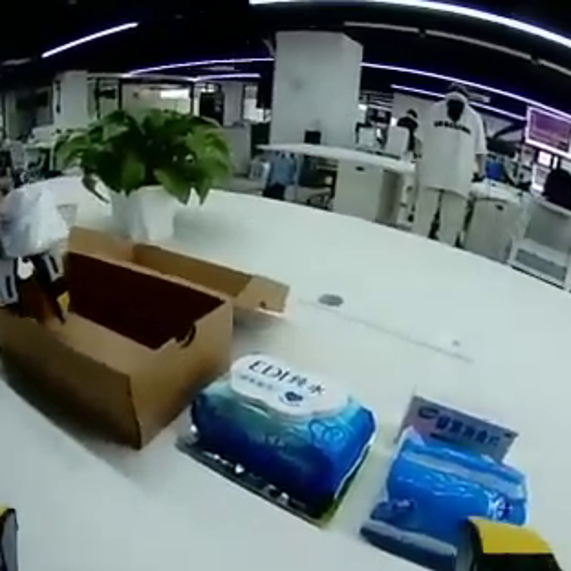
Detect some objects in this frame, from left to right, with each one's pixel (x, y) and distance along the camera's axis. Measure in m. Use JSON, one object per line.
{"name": "green potted plant", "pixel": [152, 161], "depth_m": 0.705}
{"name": "brown cardboard box", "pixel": [246, 291], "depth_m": 0.417}
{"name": "blue wet wipes pack", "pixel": [299, 432], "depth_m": 0.289}

